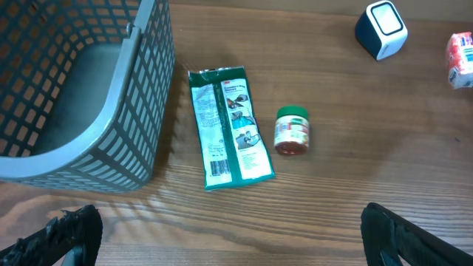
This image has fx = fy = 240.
[request] Quick one: the teal packet near (235, 155) wider than 6.6 inches? (yes/no)
[reply] No
[request] If the barcode near (219, 165) had to go to where the teal packet near (235, 155) is, what would the move be in the camera's left/right, up/down and forward/back directions? Measure in inches. Use signs: + is right and up and forward.
[reply] 1.3, 0.8, 0.5
